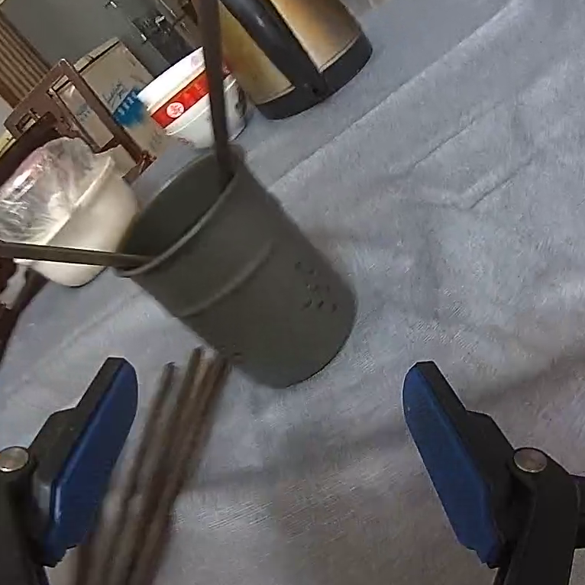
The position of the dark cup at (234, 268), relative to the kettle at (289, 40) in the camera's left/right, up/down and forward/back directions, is 3 cm left, 19 cm down and 21 cm back.
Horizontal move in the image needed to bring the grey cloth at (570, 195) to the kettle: left.
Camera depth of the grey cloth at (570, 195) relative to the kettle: closer.
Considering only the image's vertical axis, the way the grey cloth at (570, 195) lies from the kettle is down.
